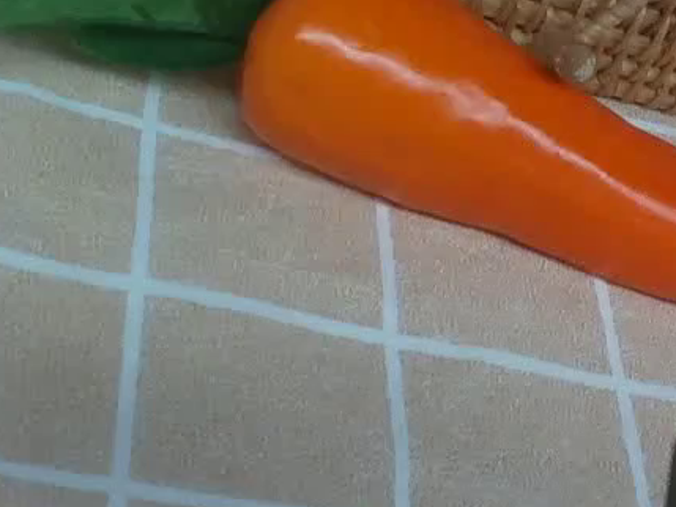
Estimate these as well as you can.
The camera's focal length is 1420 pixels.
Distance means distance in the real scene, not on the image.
1. Please determine how far apart the point at (478, 476) and the point at (456, 418) are. Roughly is fine. Don't use digits.
one centimetre
2. depth of the point at (456, 418)
Roughly is fine. Don't use digits.
twenty-five centimetres
3. If I'm looking through this camera, how far away is the point at (512, 238)? Roughly is fine. Don't use digits.
twenty-eight centimetres
4. Judge whether the point at (478, 476) lies more than 10 centimetres away from the camera.
yes
5. Please compute the straight-line distance between the point at (512, 238) and the point at (257, 488). Roughly is fine. Don't use digits.
eight centimetres
6. Going by depth from the camera, is the point at (449, 144) the nearer one relative to the point at (183, 476)?
no
7. How far off is the point at (394, 306) from whoever took this picture? Roughly is fine. Don't use digits.
twenty-six centimetres
